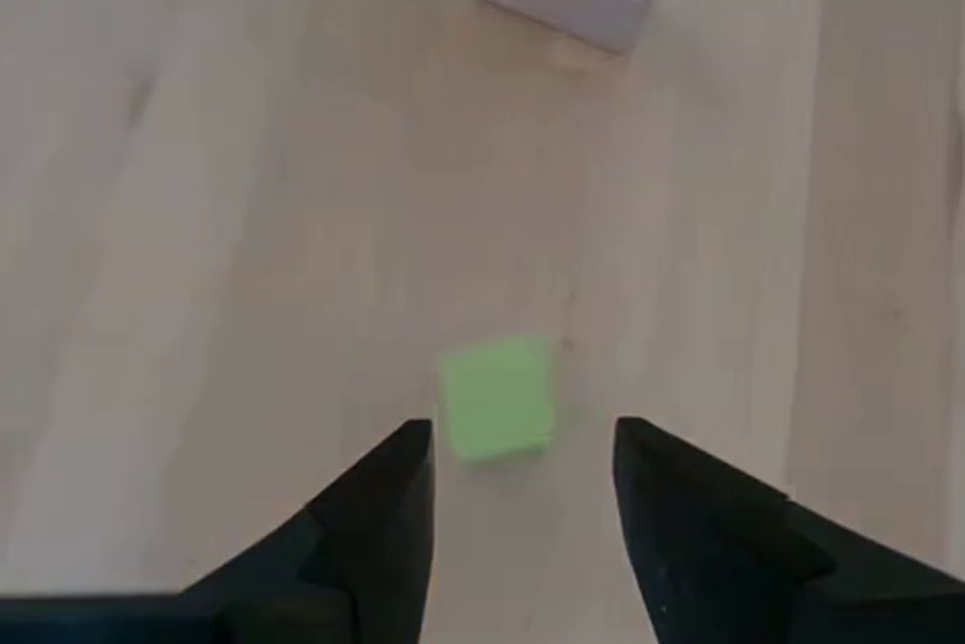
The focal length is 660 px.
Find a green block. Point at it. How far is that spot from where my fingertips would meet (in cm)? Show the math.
Where the fingertips would meet: pixel (535, 459), depth ≈ 10.9 cm
Green block: pixel (497, 400), depth ≈ 20.4 cm
Forward = object depth - fingertip depth = 20.4 - 10.9 = 9.5 cm
Right of the fingertips ≈ -0.2 cm
Down from the fingertips ≈ -0.2 cm
Total distance = sqrt(forward^2 + right^2 + down^2) = sqrt(9.5^2 + (-0.2)^2 + (-0.2)^2) = 9.5 cm
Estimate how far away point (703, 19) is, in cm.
24.1
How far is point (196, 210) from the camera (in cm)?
22.5
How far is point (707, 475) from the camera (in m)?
0.085
